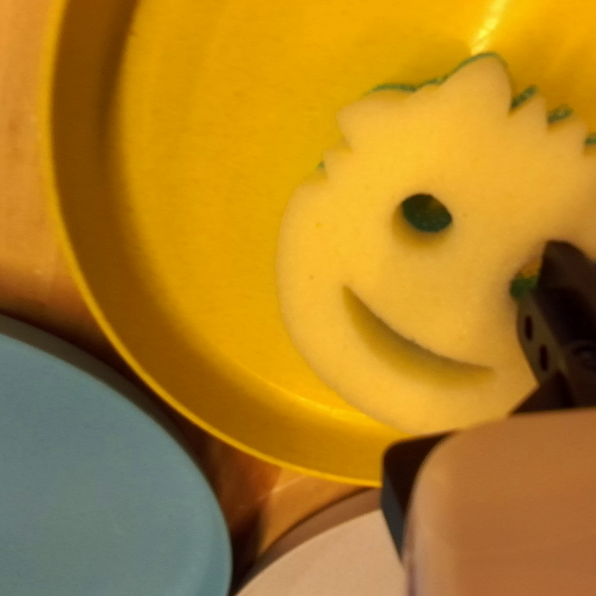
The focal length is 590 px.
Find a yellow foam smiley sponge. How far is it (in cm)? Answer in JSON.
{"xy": [468, 176], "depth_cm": 14.4}
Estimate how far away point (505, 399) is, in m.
0.164
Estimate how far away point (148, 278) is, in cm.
19.6
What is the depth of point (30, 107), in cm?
17.0
